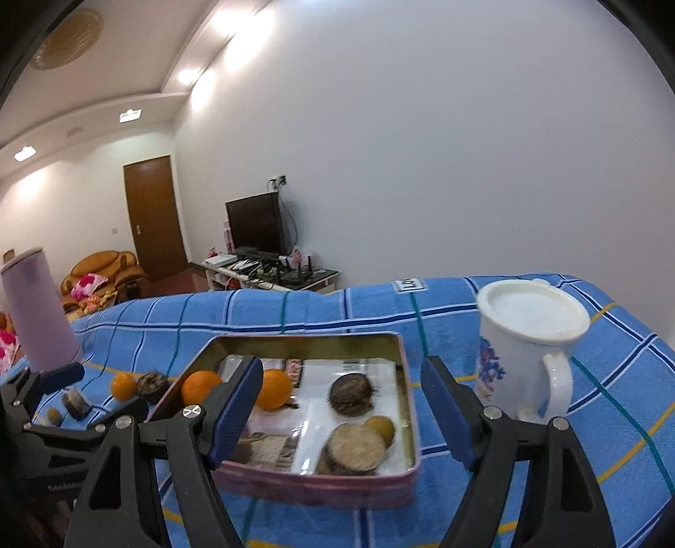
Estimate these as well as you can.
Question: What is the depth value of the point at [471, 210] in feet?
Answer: 3.2 feet

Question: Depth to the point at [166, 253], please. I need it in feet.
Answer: 11.9 feet

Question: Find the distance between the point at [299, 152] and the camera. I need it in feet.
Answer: 5.0 feet

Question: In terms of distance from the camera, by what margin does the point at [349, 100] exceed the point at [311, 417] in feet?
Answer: 3.0 feet

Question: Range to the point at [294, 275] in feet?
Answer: 5.0 feet

